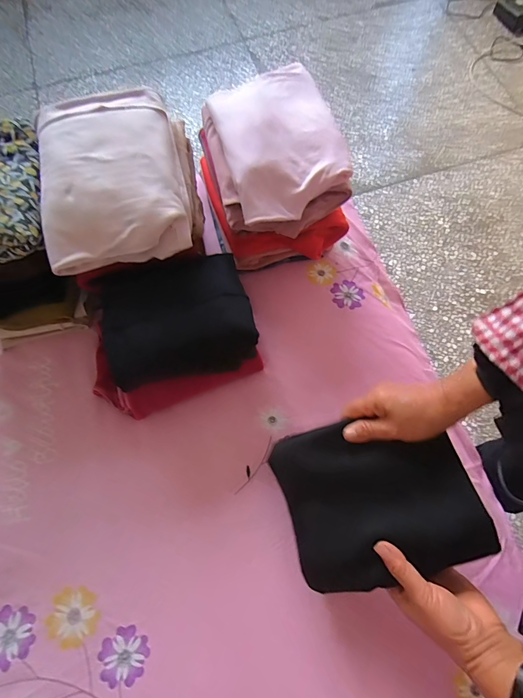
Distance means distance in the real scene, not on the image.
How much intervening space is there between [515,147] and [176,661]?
1.865 meters

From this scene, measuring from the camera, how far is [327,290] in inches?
24.52

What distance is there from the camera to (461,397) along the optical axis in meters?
0.355

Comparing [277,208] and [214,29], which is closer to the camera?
[277,208]

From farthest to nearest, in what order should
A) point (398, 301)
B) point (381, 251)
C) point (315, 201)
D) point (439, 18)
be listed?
point (439, 18) > point (381, 251) > point (398, 301) > point (315, 201)

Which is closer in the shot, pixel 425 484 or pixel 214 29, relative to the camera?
pixel 425 484

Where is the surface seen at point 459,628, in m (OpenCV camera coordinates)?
(0.184, 0.258, 0.329)

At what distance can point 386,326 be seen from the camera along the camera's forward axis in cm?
60.1

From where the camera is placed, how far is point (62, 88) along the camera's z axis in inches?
56.81

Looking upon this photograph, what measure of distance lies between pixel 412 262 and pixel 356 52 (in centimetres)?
102.8

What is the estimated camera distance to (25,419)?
549 mm

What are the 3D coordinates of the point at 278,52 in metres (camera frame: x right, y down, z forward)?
(0.073, -1.272, 1.523)

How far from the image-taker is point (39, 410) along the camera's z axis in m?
0.554

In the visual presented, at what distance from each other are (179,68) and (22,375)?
1.544m

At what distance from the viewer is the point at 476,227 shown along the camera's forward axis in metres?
1.286

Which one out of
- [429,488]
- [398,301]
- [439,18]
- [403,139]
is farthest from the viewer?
[439,18]

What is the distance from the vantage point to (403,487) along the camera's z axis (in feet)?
1.261

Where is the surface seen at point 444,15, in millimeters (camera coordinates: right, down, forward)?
(829, -1511, 1608)

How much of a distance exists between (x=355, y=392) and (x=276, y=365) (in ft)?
0.433

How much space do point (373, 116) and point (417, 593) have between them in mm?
1654

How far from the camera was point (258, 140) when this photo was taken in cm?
48.6

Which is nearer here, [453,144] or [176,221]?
[176,221]

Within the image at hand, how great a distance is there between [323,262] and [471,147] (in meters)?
1.213
